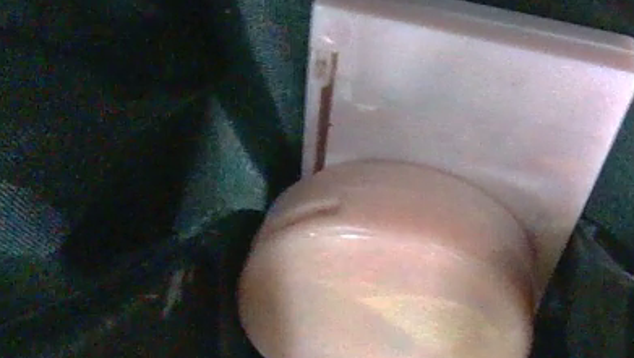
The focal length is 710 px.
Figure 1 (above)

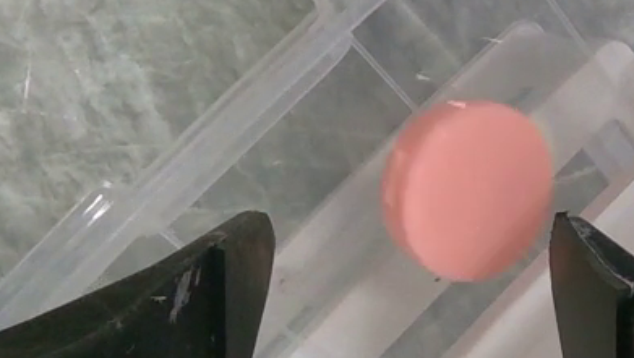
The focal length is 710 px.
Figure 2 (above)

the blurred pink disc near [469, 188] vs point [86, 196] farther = point [86, 196]
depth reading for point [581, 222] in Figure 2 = 0.127m
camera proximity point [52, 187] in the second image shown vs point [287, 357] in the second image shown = point [287, 357] in the second image shown
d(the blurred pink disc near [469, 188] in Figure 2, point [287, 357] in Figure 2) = 0.088m
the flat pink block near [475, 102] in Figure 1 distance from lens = 0.105m
